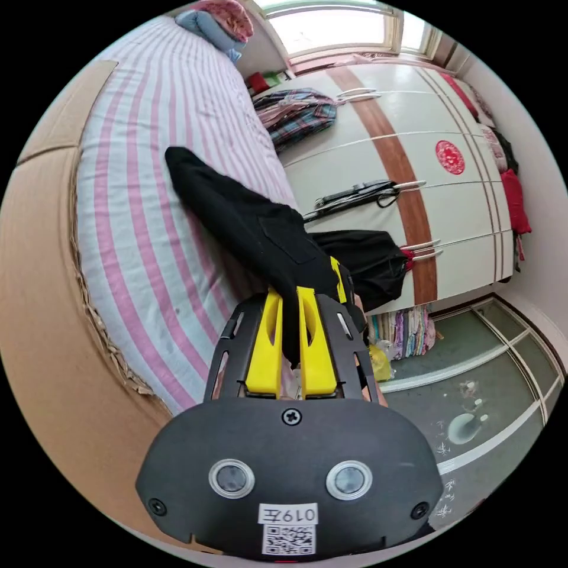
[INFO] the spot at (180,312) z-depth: 18 cm.
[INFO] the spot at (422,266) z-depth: 121 cm.
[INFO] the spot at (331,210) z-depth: 134 cm.
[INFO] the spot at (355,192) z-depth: 121 cm.
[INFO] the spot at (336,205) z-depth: 130 cm.
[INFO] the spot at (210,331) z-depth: 21 cm.
